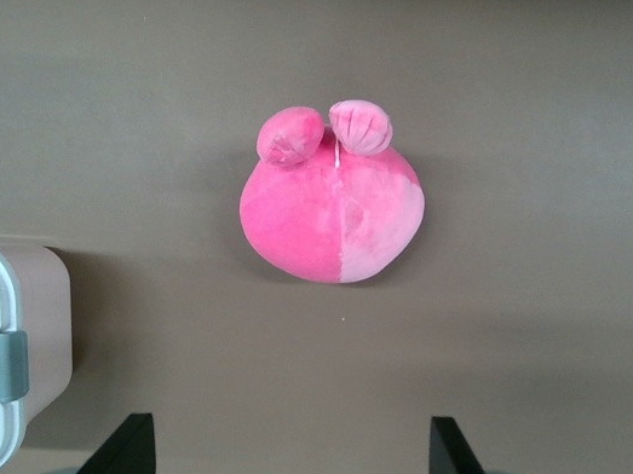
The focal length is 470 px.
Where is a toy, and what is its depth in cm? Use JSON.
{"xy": [332, 202], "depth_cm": 41.9}
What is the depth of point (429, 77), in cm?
54.0
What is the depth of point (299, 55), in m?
0.539
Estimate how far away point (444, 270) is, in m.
0.566
